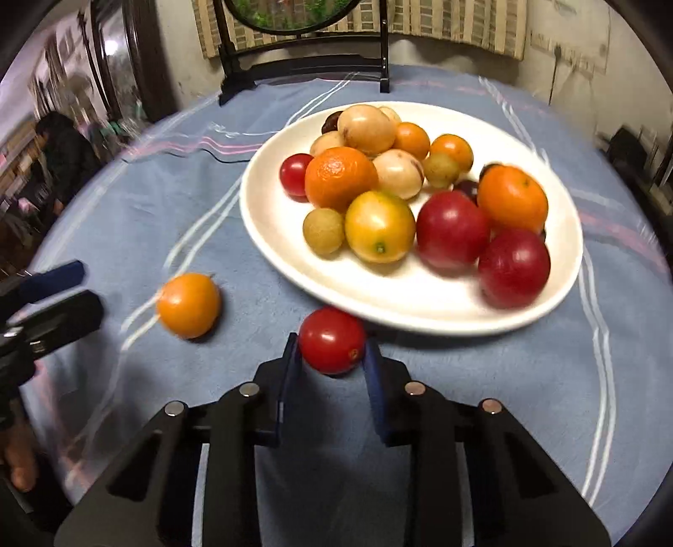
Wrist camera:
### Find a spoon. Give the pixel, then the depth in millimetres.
No spoon in view, so I can't say.

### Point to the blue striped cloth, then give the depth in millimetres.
column 126, row 219, 217 mm

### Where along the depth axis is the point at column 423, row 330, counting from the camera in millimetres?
94 mm, roughly.

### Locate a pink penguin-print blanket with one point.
This photo doesn't show any pink penguin-print blanket.

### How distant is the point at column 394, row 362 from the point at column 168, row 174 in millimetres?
approx 307 mm

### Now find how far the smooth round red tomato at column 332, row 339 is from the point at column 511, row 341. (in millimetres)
Looks like 97 mm.

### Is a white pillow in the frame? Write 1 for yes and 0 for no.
0

